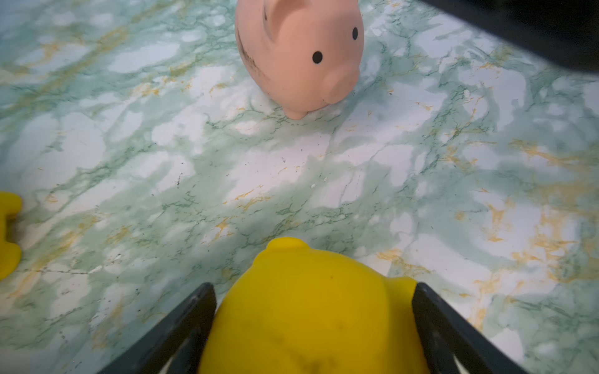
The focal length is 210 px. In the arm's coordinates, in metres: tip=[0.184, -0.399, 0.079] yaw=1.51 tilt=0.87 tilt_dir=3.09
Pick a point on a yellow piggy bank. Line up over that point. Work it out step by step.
Yellow piggy bank: at (311, 316)
Where the gripper would land: (309, 294)
Error right in the picture: about 0.001 m
Error up in the picture: about -0.004 m
Picture right, in the arm's axes = (cos(yaw), sin(yaw)) = (cos(1.51), sin(1.51)) = (0.061, 0.998)
Picture up, in the arm's axes = (-sin(yaw), cos(yaw)) = (-0.998, 0.061)
Move = error right * picture right + error up * picture up = 0.001 * (0.061, 0.998) + (-0.004) * (-0.998, 0.061) = (0.004, 0.001) m
Target = tip + move = (0.184, -0.399) + (0.004, 0.001) = (0.188, -0.398) m
Distance to move = sqrt(0.004^2 + 0.001^2) = 0.004 m
Lined up before moving (within 0.02 m)? 0.004 < 0.02, so yes
